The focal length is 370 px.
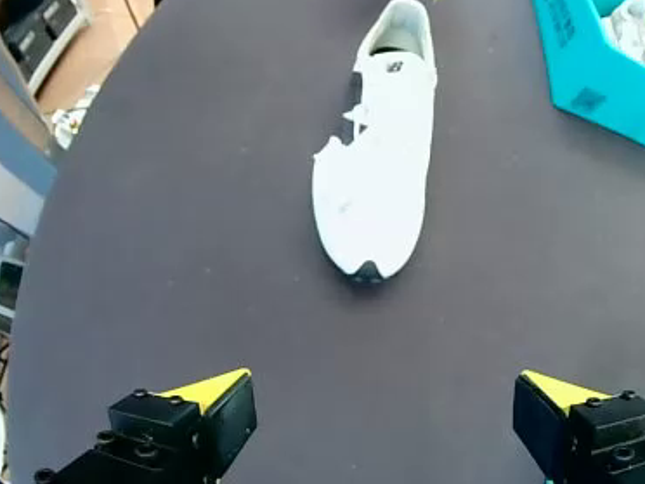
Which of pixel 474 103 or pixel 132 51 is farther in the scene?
pixel 132 51

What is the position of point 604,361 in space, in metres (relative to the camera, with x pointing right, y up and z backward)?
(0.318, -0.142, -0.311)

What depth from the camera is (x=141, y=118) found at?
40.7 centimetres

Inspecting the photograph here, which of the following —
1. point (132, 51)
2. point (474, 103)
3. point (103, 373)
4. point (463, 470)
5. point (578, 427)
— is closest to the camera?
point (578, 427)

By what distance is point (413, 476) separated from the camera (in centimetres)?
28.8

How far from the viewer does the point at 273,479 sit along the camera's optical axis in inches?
11.40

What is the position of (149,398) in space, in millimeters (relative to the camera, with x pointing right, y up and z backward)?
(-47, -40, -82)

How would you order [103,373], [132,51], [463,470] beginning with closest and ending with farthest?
[463,470] → [103,373] → [132,51]

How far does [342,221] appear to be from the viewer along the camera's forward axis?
30.8 cm

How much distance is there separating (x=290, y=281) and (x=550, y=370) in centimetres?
28.6

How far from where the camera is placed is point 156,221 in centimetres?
36.5

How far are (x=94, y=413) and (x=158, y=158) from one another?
11.42 inches

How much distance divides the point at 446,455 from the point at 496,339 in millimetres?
128

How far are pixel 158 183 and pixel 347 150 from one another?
0.217m

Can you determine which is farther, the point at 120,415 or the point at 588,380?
the point at 588,380

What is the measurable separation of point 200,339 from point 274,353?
7.4 cm

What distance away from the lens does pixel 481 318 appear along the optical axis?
33.3 centimetres

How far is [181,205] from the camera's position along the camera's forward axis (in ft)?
1.215

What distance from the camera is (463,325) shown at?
0.331m

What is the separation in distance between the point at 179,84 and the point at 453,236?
38.8 centimetres

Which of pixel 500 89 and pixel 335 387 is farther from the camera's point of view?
pixel 500 89

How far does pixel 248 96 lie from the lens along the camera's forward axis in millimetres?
412

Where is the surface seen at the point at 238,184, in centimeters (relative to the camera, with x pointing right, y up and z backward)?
(-9.0, 6.0, -37.7)
